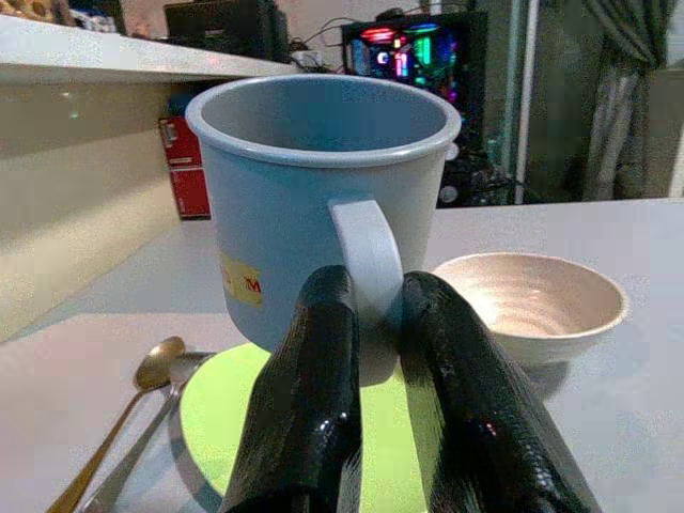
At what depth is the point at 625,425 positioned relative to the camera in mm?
290

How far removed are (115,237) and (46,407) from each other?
0.41m

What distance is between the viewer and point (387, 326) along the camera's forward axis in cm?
9.3

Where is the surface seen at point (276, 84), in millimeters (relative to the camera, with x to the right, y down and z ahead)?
(-25, -63, 161)

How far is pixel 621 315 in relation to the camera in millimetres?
306

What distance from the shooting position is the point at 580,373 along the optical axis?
0.34 meters

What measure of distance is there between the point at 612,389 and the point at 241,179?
12.98 inches

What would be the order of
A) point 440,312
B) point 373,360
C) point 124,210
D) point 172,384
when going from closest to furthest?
point 440,312, point 373,360, point 172,384, point 124,210

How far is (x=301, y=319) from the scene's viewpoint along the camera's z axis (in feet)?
0.25

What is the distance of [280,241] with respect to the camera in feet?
0.39

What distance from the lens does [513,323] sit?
39.5 cm

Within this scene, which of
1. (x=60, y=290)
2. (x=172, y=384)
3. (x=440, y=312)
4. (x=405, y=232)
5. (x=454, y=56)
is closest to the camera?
(x=440, y=312)

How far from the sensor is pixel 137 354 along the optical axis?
427 millimetres

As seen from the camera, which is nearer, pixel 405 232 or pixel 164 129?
pixel 405 232

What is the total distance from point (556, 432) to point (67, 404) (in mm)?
415

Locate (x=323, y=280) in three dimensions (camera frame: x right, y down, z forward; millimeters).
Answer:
(-4, 5, 88)

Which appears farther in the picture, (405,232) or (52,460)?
(52,460)

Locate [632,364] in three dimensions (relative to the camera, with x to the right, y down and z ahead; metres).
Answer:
(0.229, 0.088, 0.343)

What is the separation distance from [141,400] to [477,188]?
81.0 centimetres

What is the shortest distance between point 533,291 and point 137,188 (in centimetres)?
69.1

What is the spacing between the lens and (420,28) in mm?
1186

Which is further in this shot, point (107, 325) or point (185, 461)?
point (107, 325)

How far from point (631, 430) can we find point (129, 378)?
0.40 m
